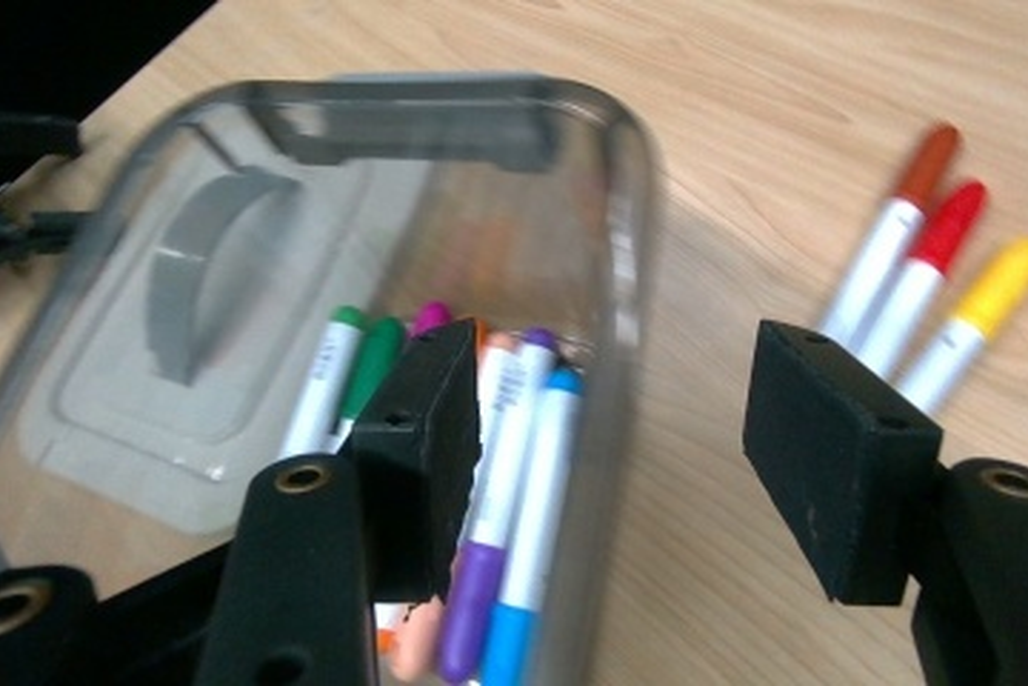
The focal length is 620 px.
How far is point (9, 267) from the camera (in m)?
0.38
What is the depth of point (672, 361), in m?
0.26
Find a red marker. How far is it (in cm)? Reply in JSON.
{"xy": [946, 230], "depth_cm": 24.3}
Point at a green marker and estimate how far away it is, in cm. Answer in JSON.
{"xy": [378, 350], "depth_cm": 26.2}
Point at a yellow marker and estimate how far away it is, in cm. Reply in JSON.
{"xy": [1000, 287], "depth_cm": 22.9}
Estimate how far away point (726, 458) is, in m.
0.24
